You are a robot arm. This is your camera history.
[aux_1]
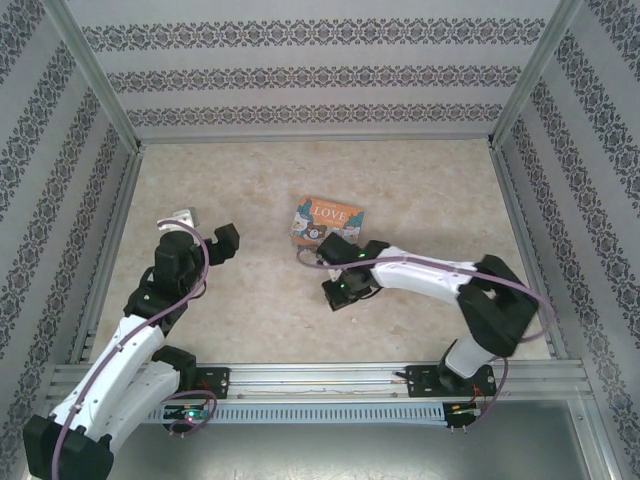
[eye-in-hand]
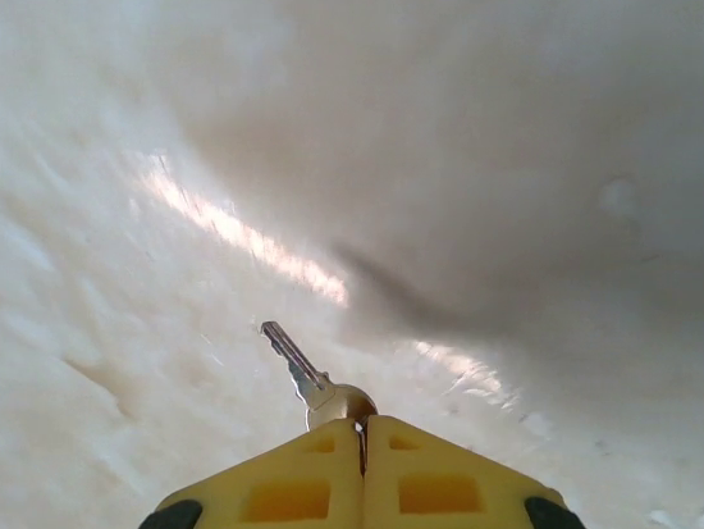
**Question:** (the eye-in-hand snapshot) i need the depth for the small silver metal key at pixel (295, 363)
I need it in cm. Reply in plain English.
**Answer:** The small silver metal key at pixel (295, 363) sits about 12.6 centimetres away.

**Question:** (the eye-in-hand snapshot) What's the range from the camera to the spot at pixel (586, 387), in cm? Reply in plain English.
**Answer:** The spot at pixel (586, 387) sits about 11.3 centimetres away.

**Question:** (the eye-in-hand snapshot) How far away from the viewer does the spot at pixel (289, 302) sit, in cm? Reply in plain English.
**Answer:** The spot at pixel (289, 302) sits about 12.2 centimetres away.

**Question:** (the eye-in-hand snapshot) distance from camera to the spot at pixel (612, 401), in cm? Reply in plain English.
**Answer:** Around 11.3 centimetres.

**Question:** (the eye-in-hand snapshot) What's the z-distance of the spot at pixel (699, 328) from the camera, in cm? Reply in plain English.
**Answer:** Looks like 10.4 centimetres.

